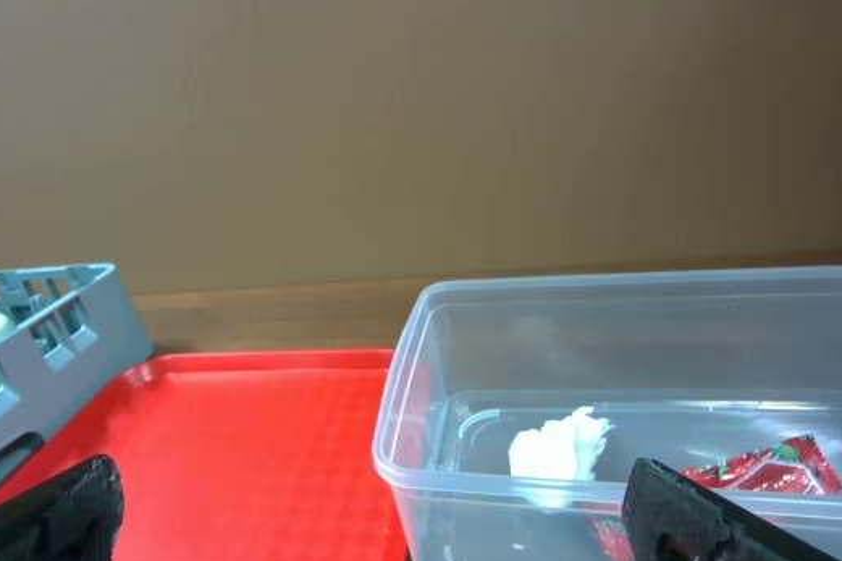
To be in line with the small white tissue, the fingertips should slide 10.0 cm to the right.
With respect to the fingers, the shiny red crinkled wrapper at (789, 468) is located on the right.
